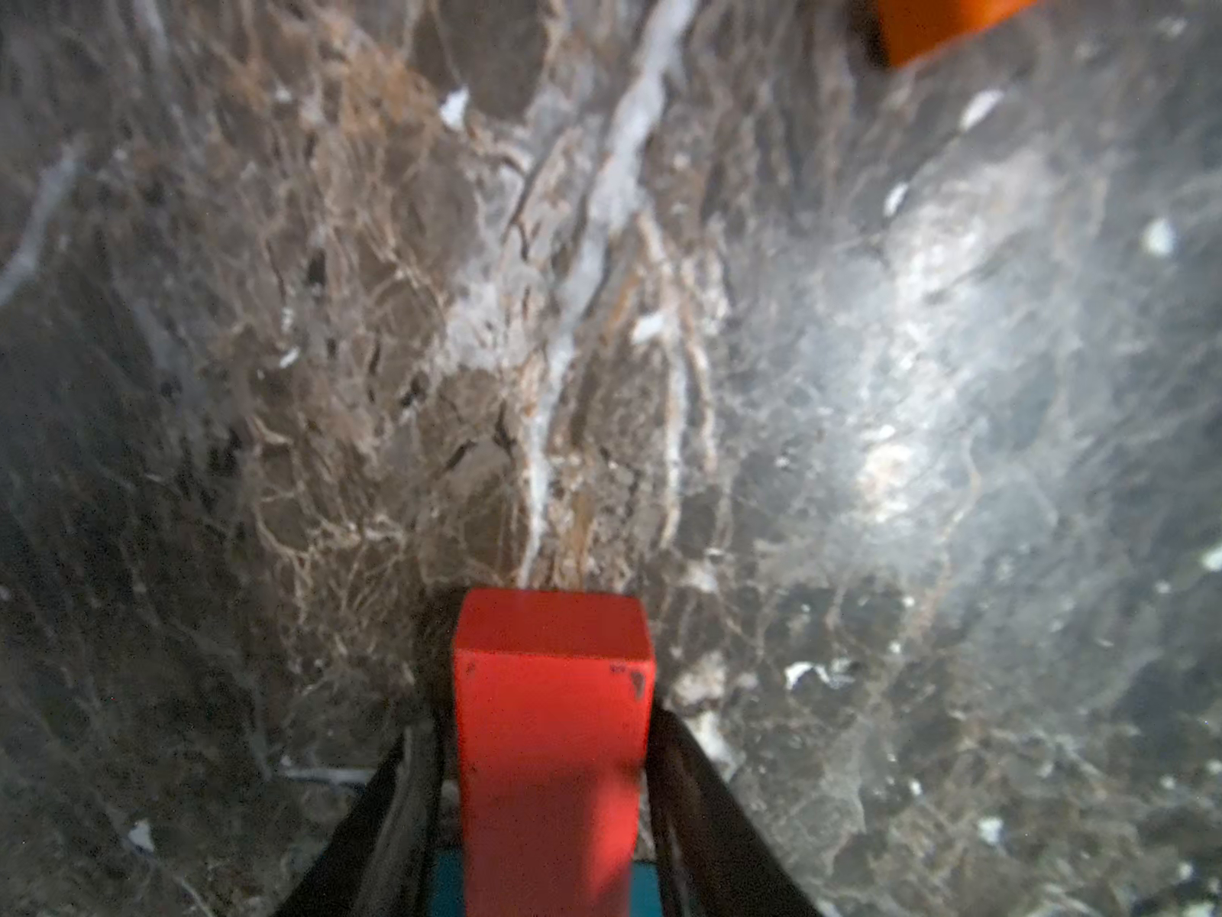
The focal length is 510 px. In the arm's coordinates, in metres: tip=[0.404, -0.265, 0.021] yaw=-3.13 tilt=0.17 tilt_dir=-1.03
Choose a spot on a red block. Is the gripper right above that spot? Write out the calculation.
Red block: at (553, 755)
Going straight down, the gripper lands at: (535, 736)
Offset right in the image ≈ 0.004 m
Offset up in the image ≈ 0.011 m, ignoring height (the point only appears below the landing spot because of the viewpoint)
Image right, in the arm's axes = (cos(yaw), sin(yaw)) = (cos(-3.13), sin(-3.13)) = (-1.000, -0.012)
Image up, in the arm's axes = (-sin(yaw), cos(yaw)) = (0.012, -1.000)
Move = offset right * image right + offset up * image up = 0.004 * (-1.000, -0.012) + 0.011 * (0.012, -1.000) = (-0.004, -0.011) m
Goal = tip + move = (0.404, -0.265) + (-0.004, -0.011) = (0.400, -0.276) m
Distance to move = sqrt((-0.004)^2 + (-0.011)^2) = 0.012 m
Lined up (within 0.02 m)? 0.012 < 0.02, so yes
